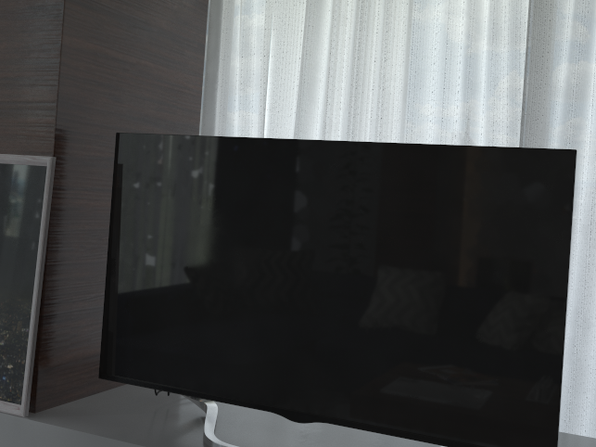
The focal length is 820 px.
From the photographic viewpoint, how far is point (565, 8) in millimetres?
3142

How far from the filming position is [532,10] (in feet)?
10.4

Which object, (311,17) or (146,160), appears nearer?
(146,160)

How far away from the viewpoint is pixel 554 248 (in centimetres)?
186

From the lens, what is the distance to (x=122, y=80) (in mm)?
2472

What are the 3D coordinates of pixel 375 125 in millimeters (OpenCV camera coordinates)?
(324, -408, 3418)

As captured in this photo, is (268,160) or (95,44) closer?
(268,160)

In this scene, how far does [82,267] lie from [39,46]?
64 centimetres

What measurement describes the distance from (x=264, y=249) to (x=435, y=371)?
0.52m

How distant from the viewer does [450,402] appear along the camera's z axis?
1948 mm

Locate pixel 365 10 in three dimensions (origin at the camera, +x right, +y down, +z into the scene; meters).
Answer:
(0.28, -0.89, 3.41)

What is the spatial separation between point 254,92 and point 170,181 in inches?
59.2

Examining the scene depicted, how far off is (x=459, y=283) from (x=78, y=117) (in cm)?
115

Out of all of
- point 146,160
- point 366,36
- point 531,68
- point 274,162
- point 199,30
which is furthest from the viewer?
point 366,36

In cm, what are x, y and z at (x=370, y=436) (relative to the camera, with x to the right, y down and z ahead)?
(20, 58, 228)

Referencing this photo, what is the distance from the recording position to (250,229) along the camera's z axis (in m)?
2.14

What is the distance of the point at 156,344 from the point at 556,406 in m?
1.04

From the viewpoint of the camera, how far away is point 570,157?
6.04ft

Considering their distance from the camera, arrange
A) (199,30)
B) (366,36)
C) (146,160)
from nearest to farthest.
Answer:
(146,160)
(199,30)
(366,36)

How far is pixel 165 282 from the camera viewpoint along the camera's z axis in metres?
2.24

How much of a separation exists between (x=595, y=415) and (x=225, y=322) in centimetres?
163

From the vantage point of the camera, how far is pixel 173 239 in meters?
2.23

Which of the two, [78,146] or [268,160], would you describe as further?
[78,146]
